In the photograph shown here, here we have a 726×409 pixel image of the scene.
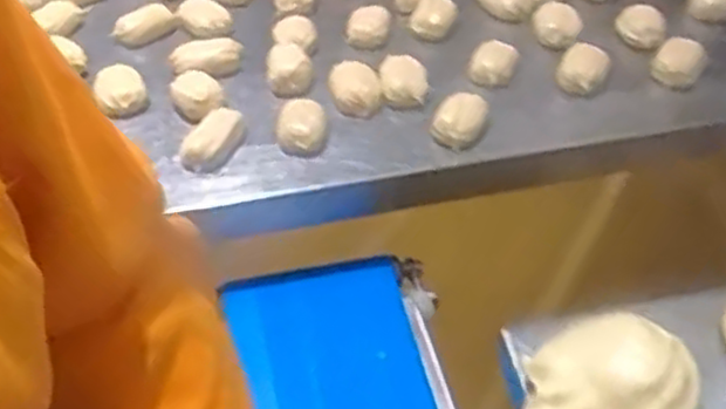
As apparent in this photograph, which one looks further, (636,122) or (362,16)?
(362,16)

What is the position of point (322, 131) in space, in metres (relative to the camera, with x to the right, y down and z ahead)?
(-0.037, -0.067, 0.791)

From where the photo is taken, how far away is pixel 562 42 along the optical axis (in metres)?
0.880

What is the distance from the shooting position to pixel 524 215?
2.704 feet

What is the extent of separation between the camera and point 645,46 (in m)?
0.875

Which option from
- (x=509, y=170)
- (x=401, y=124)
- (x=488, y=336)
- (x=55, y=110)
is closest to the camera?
(x=55, y=110)

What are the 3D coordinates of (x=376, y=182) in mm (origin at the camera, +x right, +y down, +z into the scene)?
(13, -20, 758)

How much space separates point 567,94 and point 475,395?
341 mm

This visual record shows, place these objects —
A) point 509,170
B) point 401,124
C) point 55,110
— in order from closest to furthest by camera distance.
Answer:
point 55,110 < point 509,170 < point 401,124

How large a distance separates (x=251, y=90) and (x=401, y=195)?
0.702ft

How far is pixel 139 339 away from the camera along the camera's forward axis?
1.271 feet

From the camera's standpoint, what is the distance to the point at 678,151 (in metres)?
0.815

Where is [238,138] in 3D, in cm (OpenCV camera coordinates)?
(-11.3, -6.0, 78.6)

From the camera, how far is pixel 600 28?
94.2cm

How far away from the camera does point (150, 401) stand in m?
0.394

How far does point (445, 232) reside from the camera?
0.878 metres

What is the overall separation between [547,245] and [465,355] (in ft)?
0.565

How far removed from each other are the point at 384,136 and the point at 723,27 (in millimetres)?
433

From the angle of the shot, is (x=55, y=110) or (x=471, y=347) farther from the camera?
(x=471, y=347)

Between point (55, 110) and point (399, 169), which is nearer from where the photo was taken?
point (55, 110)

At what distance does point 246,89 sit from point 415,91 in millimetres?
173

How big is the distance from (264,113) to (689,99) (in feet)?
1.370

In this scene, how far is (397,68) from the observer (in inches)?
33.53
